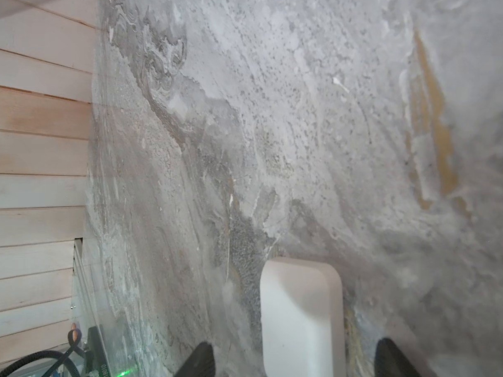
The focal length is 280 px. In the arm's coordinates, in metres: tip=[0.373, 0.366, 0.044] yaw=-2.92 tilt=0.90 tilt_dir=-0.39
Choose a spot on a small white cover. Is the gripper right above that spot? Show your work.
Small white cover: at (299, 325)
Spot straight below the gripper: (320, 339)
Error right in the image ≈ -0.011 m
Error up in the image ≈ 0.002 m
Image right, in the arm's axes = (cos(yaw), sin(yaw)) = (cos(-2.92), sin(-2.92)) = (-0.976, -0.220)
Image up, in the arm's axes = (-sin(yaw), cos(yaw)) = (0.220, -0.976)
Move = error right × image right + error up × image up = -0.011 × (-0.976, -0.220) + 0.002 × (0.220, -0.976) = (0.011, 0.000) m
Target = tip + move = (0.373, 0.366) + (0.011, 0.000) = (0.384, 0.366) m
Length of the move = √(0.011² + 0.000²) = 0.011 m
Lined up (within 0.02 m)? 0.011 < 0.02, so yes
